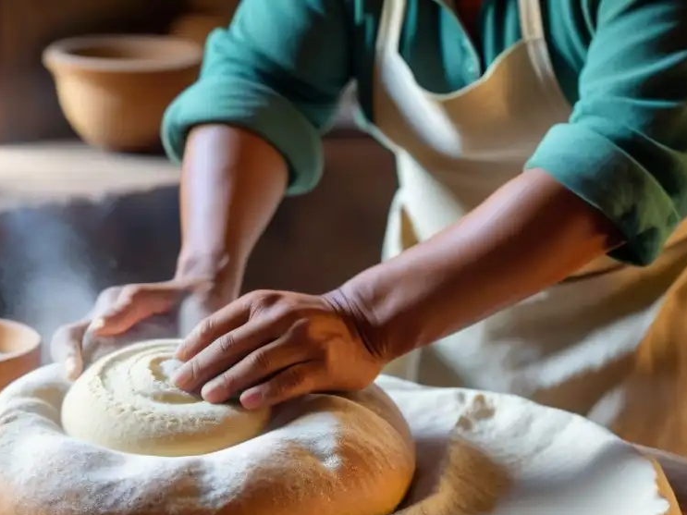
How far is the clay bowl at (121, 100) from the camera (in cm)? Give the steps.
Opposite edges: (42, 62), (201, 62)
Real span ~ 34.6 cm
Apparent span = 201 - 42 = 159 px
Focal length ~ 1170 px
Depth = focal length * real span / apparent span = 1170 * 34.6 / 159 = 254.6 cm
